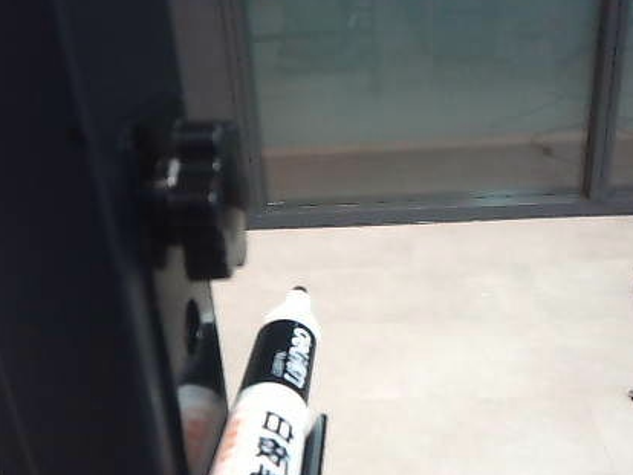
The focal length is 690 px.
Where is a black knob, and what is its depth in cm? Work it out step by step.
Pixel: (199, 184)
Edges: (200, 122), (200, 280)
Size in the image = 280 − 122 = 158 px
Physical size ≈ 2.1 cm
Depth = focal length × physical size ÷ size in the image = 690 × 2.1 ÷ 158 = 9.2 cm
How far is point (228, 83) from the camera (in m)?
2.11
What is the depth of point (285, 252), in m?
2.21
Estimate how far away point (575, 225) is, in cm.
223.7
